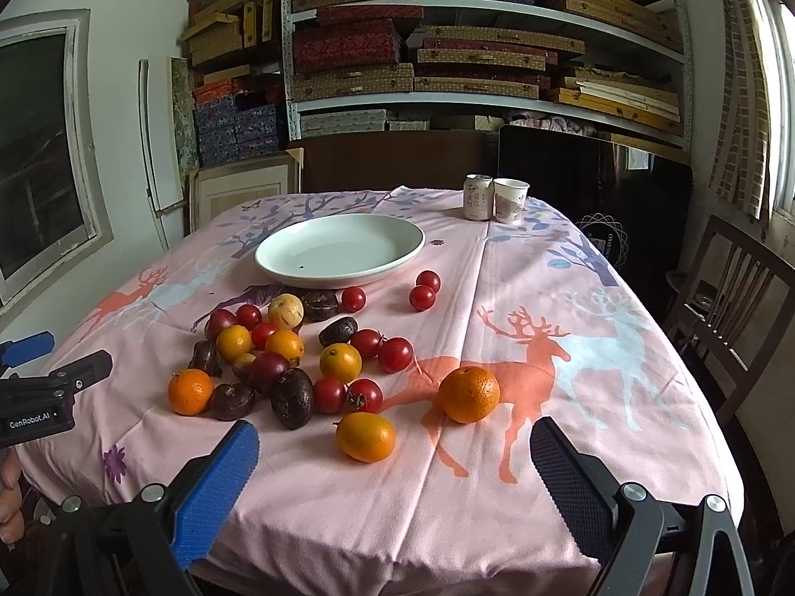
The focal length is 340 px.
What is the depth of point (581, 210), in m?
1.213
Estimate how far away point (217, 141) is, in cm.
141.4
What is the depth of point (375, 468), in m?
0.217
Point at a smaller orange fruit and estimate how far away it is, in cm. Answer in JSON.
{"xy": [234, 340], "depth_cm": 31.0}
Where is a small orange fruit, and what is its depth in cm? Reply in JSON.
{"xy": [468, 394], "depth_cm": 23.8}
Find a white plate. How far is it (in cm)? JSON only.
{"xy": [346, 249], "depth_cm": 53.2}
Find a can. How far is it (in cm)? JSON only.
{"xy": [477, 185], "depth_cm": 62.1}
